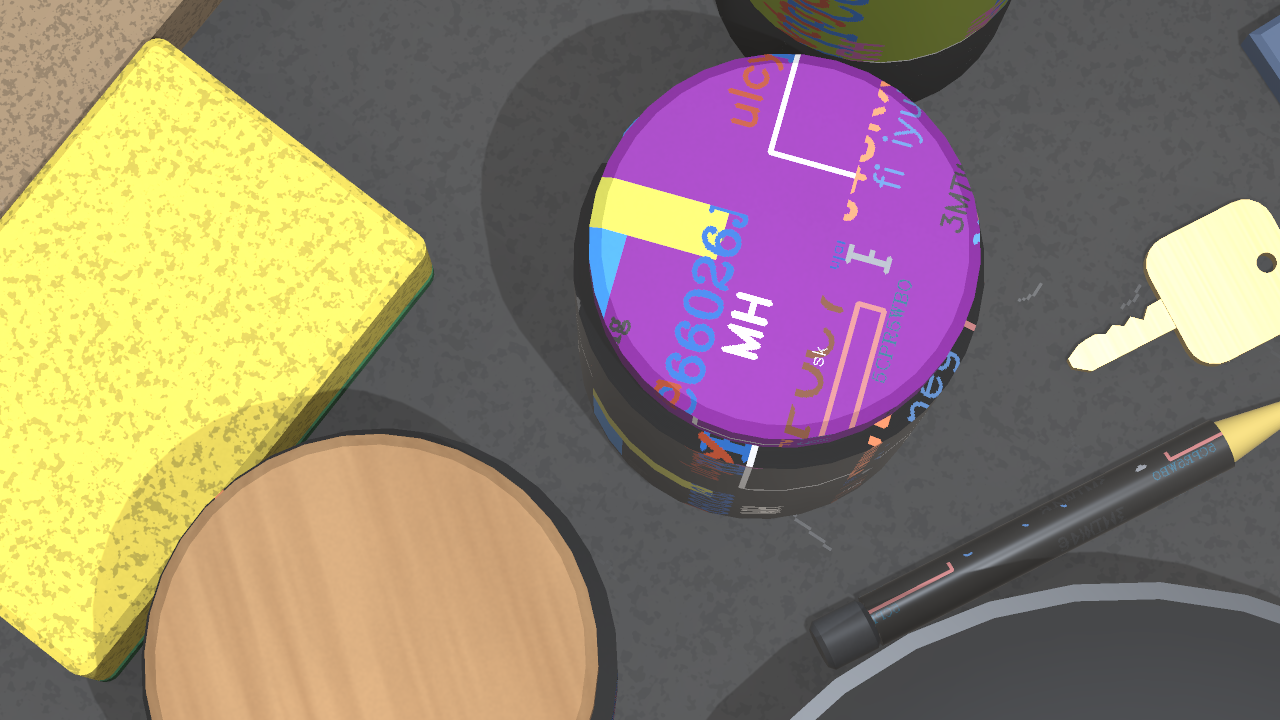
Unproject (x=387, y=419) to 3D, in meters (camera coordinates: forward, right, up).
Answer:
(0.610, -0.049, -0.012)

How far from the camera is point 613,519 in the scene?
0.608 m

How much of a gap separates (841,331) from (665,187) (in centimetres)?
3.6

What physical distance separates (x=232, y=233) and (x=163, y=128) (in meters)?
0.024

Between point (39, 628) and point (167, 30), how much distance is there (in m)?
0.117

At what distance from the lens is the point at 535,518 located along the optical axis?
0.512 meters

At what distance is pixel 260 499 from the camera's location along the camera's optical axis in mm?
512

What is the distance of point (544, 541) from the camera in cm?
51.1

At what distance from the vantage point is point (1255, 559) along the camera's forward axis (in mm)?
607

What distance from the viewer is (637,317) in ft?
1.644

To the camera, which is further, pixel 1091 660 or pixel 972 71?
pixel 972 71

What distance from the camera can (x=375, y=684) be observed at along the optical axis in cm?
50.8

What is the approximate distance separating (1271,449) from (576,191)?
14.4 centimetres

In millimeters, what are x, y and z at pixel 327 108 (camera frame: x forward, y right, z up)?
(619, -61, 49)

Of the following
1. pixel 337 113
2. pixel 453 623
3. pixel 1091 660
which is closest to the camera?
pixel 453 623

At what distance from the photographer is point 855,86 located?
50.7 centimetres

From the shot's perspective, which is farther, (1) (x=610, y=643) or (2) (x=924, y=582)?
(2) (x=924, y=582)

